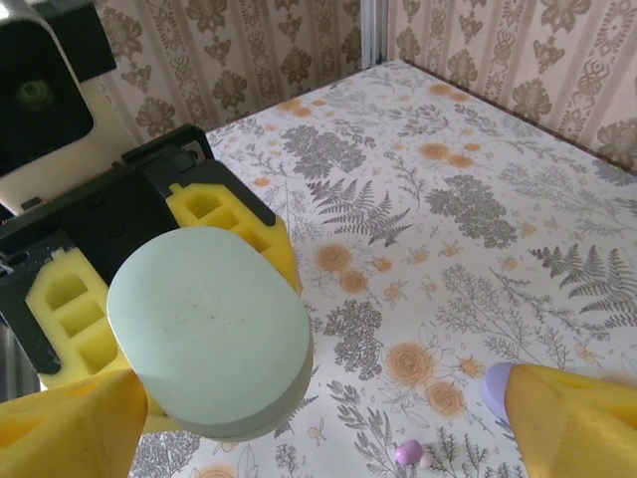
What distance is the case at (209, 334) from the camera at?
Answer: 90mm
Next: the tiny lilac bud at (408, 454) or the surface at (184, 161), which is closer to the camera?
Answer: the surface at (184, 161)
Now determine: the surface at (43, 146) or the surface at (572, 405), which is farther from the camera?
Answer: the surface at (43, 146)
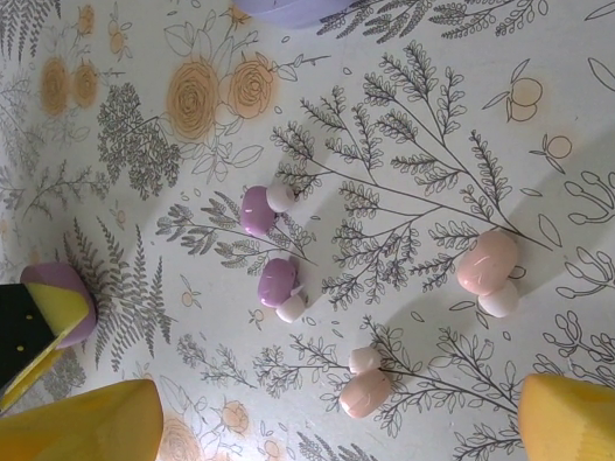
What distance is the surface at (250, 377) from the camera at?
Answer: 224mm
Next: the surface at (2, 152) or the surface at (180, 244), which is closer to the camera?
Answer: the surface at (180, 244)
Now determine: the surface at (524, 367) or the surface at (323, 451), which is farther from the camera?
Answer: the surface at (323, 451)
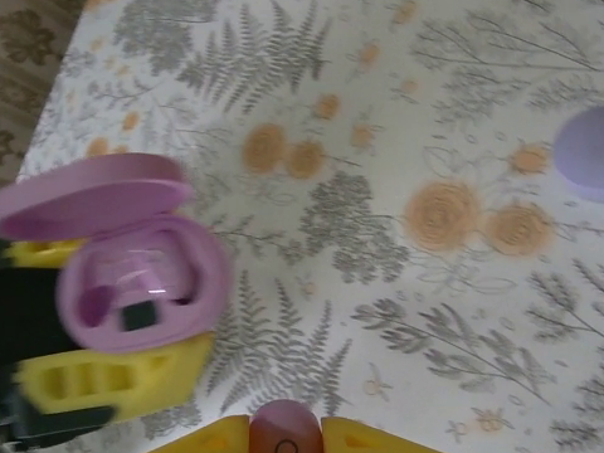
What distance is the surface at (139, 220) from the camera at?
Answer: 153mm
Next: the surface at (13, 213) or the surface at (66, 360), which is closer to the camera?
Answer: the surface at (13, 213)
Now determine: the surface at (194, 198) or the surface at (84, 371), which is farther from the camera?
Answer: the surface at (194, 198)
